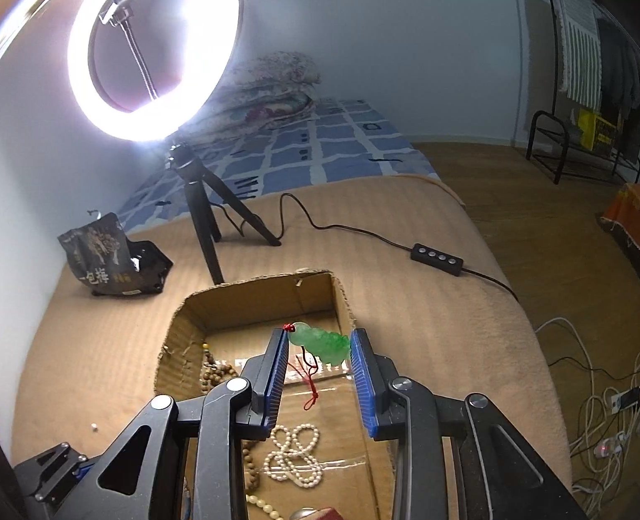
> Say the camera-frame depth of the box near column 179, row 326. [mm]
224
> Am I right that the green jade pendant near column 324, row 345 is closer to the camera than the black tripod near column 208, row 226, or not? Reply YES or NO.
YES
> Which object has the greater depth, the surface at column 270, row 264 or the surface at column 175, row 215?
surface at column 175, row 215
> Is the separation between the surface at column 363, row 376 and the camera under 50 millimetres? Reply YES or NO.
NO
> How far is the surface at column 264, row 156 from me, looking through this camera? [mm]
705
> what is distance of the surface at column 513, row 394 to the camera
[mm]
170
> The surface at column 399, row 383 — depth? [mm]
75
